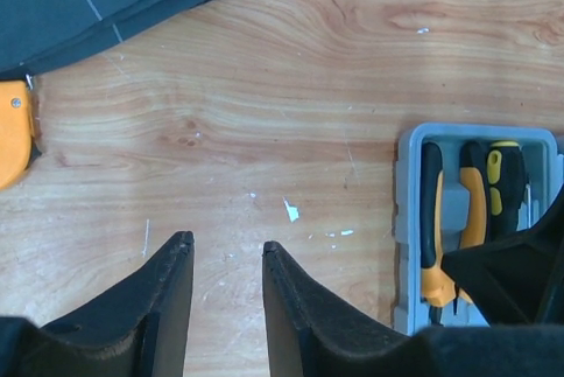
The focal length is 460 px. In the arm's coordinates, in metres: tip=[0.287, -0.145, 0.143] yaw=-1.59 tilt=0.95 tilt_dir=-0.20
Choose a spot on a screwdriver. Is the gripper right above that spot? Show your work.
Screwdriver: at (507, 172)
Going straight down, the gripper lands at: (175, 230)
Error right in the image: about 0.217 m
Error up in the image: about 0.043 m
Image right, in the arm's axes = (cos(yaw), sin(yaw)) = (cos(-1.59), sin(-1.59)) = (-0.019, -1.000)
Image up, in the arm's axes = (-sin(yaw), cos(yaw)) = (1.000, -0.019)
Move = error right * image right + error up * image up = 0.217 * (-0.019, -1.000) + 0.043 * (1.000, -0.019) = (0.039, -0.218) m
New position = tip + move = (0.287, -0.145) + (0.039, -0.218) = (0.326, -0.363) m
Distance to move = sqrt(0.039^2 + (-0.218)^2) = 0.221 m
Lined up (within 0.02 m)? 0.221 >= 0.02, so no
